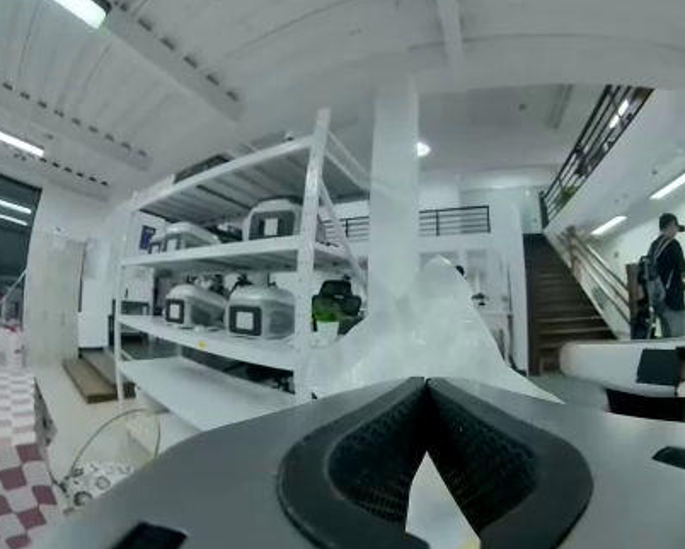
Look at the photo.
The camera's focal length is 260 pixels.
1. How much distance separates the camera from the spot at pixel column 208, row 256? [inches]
47.8 inches
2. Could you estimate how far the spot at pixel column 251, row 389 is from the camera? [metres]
1.673 metres
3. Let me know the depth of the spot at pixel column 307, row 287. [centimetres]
91.2 centimetres
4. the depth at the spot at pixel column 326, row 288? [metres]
2.499 metres
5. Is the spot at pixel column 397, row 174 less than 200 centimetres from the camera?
Yes
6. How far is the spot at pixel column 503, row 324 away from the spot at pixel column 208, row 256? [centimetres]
328.8 centimetres
